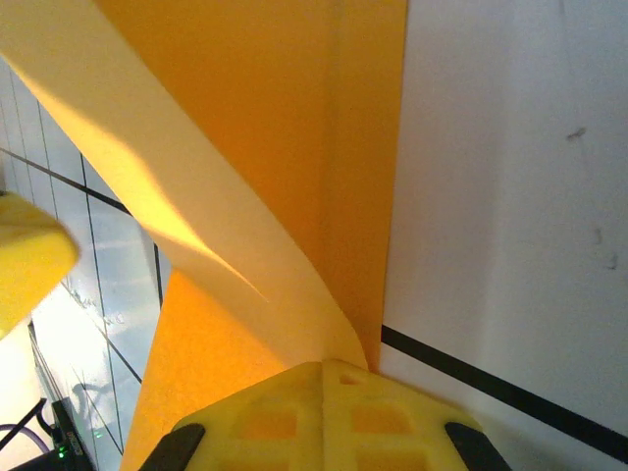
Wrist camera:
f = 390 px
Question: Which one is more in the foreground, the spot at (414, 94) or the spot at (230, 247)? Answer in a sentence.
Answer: Between the spot at (414, 94) and the spot at (230, 247), the one more in the foreground is the spot at (414, 94).

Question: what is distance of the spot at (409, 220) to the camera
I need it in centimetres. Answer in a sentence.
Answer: The picture puts the spot at (409, 220) at a depth of 7.1 cm.

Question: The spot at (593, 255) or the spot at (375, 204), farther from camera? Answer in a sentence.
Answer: When the spot at (593, 255) and the spot at (375, 204) are compared by camera distance, the farther is the spot at (375, 204).

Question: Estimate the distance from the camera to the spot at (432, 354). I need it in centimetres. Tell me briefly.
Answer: The spot at (432, 354) sits 7.2 cm from the camera.

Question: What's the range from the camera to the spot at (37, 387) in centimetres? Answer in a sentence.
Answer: The picture puts the spot at (37, 387) at a depth of 68.1 cm.

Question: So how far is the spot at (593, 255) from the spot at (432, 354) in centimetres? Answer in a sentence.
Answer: The Euclidean distance from the spot at (593, 255) to the spot at (432, 354) measures 3.2 cm.

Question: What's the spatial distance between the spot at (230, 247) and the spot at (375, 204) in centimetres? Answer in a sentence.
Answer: Going straight from the spot at (230, 247) to the spot at (375, 204) covers 5.2 cm.

